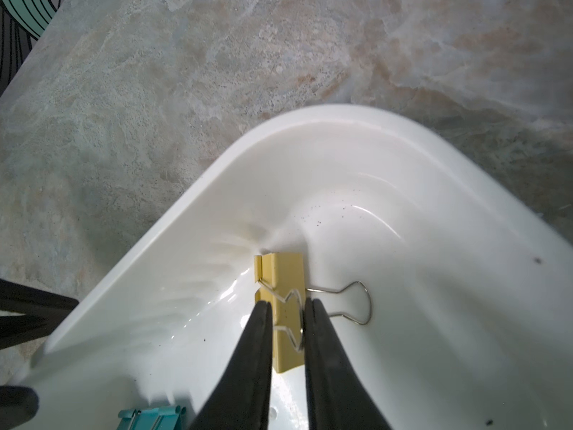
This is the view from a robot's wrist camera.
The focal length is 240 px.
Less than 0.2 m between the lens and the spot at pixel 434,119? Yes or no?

yes

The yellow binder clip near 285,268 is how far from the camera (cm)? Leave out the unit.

10.1

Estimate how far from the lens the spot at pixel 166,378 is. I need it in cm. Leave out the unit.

14.4

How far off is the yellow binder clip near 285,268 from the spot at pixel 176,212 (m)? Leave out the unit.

0.047

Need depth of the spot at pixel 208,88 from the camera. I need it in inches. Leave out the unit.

7.3

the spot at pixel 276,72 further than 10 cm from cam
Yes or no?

yes

